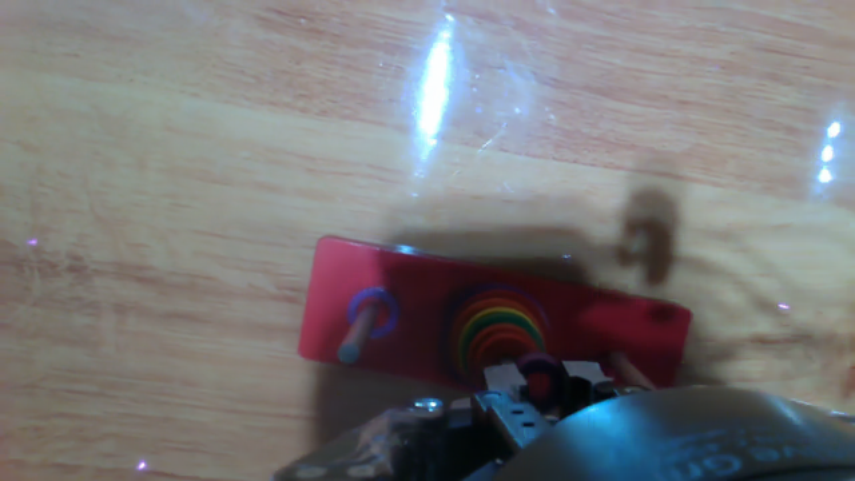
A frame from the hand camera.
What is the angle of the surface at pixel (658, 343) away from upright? 89 degrees.
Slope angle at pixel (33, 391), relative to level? 0 degrees.
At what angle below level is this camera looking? 82 degrees.
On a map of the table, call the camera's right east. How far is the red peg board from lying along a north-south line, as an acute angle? 80 degrees.
